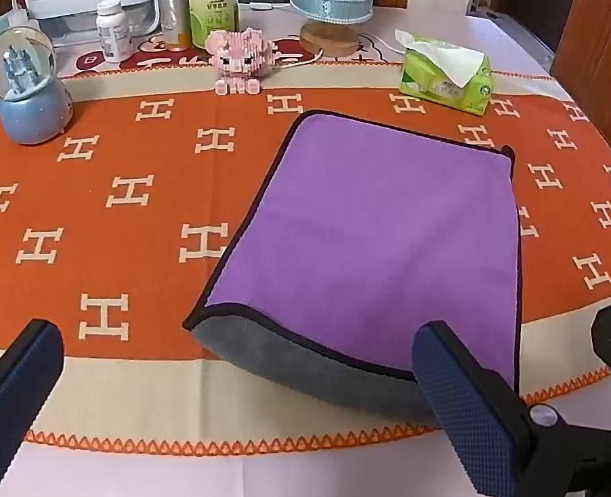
Tell me: the purple towel at (378, 235) or the tissue pack at (443, 79), which is nearer the camera?
A) the purple towel
B) the tissue pack
Answer: A
Depth-wise, the orange patterned tablecloth at (47, 222) or the pink brick pig at (240, 62): which comes first?
A) the orange patterned tablecloth
B) the pink brick pig
Answer: A
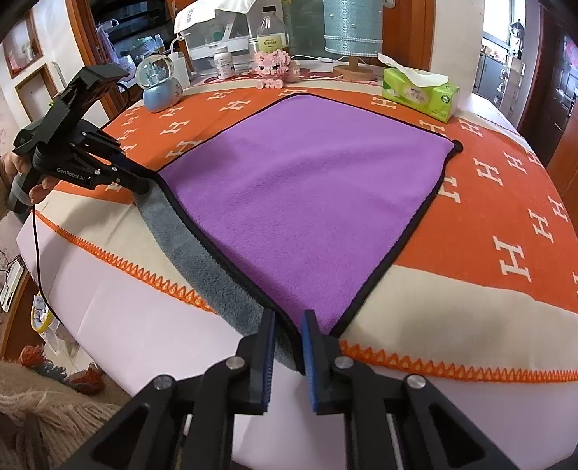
Tell me: the pink brick-built pig at (275, 64) or the tissue box at (420, 94), which is nearer the camera?
A) the pink brick-built pig
B) the tissue box
Answer: B
Depth-wise, the surface at (204, 331) or the purple towel at (302, 204): which comes first?
A) the purple towel at (302, 204)
B) the surface at (204, 331)
Answer: B
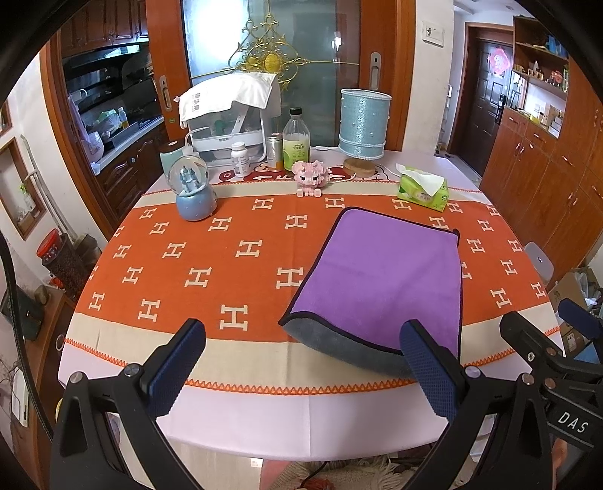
Tell me: the surface at (290, 382) or the surface at (475, 115), which is nearer the camera?
A) the surface at (475, 115)
B) the surface at (290, 382)
Answer: B
Depth-wise, the orange H-patterned tablecloth at (189, 264) or the surface at (363, 62): which comes first?
A) the surface at (363, 62)
B) the orange H-patterned tablecloth at (189, 264)
Answer: B
